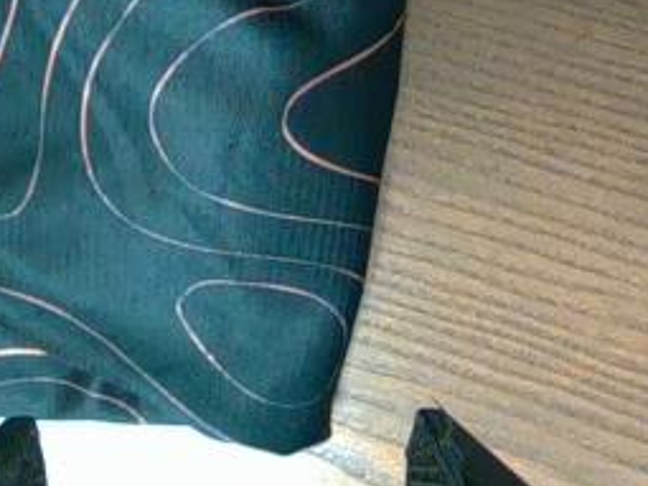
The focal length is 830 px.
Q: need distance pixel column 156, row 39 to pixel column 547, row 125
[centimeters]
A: About 10.4 cm, straight-line.
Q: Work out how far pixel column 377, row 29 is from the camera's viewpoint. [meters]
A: Depth: 0.180 m.
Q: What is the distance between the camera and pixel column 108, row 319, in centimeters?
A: Pixel column 108, row 319 sits about 19.7 cm away.
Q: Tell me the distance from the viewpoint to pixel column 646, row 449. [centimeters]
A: 24.1 cm or so.
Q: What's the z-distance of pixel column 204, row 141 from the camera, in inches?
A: It's 7.0 in away.
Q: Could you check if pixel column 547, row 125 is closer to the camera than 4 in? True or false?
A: false
